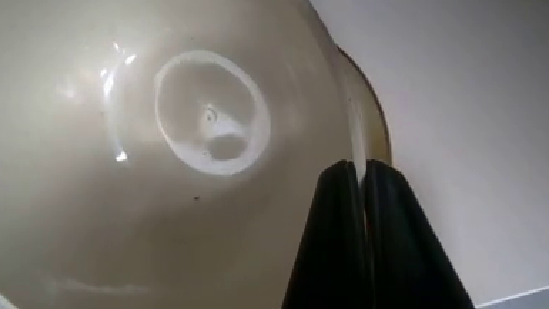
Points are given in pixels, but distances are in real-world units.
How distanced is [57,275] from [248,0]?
121mm

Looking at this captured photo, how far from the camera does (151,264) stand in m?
0.191

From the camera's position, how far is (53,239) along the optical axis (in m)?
0.184

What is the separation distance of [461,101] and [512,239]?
64mm

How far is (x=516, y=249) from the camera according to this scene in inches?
6.97

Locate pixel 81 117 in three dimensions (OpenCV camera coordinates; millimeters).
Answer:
(-75, -14, 197)

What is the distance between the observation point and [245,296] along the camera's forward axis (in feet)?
0.559

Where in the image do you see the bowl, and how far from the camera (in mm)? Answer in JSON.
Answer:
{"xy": [116, 145], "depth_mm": 203}

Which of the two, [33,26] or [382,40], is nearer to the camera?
[33,26]

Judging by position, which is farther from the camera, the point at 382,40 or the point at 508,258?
the point at 382,40

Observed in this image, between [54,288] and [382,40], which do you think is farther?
[382,40]

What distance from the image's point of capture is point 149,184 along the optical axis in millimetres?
204

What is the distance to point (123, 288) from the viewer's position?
184 mm

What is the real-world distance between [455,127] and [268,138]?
8.2 centimetres

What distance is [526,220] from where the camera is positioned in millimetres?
178

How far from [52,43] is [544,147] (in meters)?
0.195

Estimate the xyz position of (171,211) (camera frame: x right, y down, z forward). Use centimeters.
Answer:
(-4.2, 2.4, 20.1)

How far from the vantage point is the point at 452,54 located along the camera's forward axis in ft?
0.686
